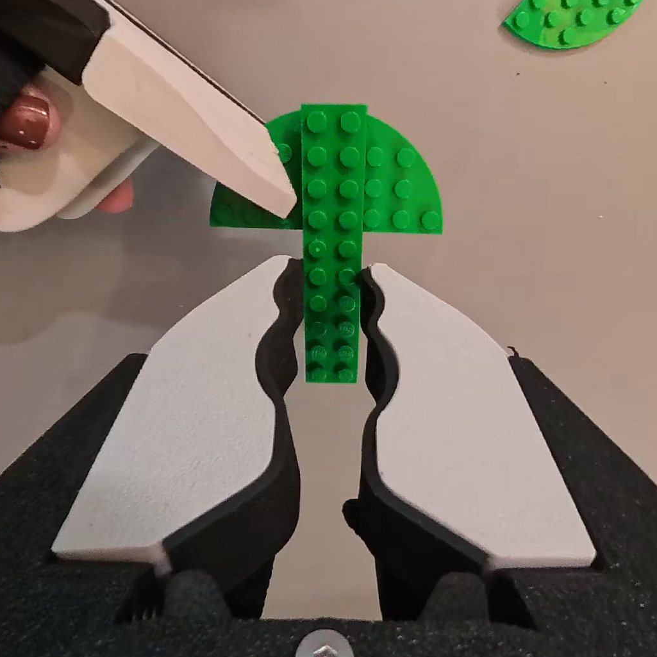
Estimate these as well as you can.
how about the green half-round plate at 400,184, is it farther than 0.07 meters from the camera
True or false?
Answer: True
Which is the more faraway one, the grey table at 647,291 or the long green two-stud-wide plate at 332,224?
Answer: The grey table
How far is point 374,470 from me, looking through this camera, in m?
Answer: 0.07 meters
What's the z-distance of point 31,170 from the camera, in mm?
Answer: 120 millimeters
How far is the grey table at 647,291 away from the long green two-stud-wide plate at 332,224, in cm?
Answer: 15 centimeters
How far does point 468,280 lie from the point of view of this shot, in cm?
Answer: 21 centimeters
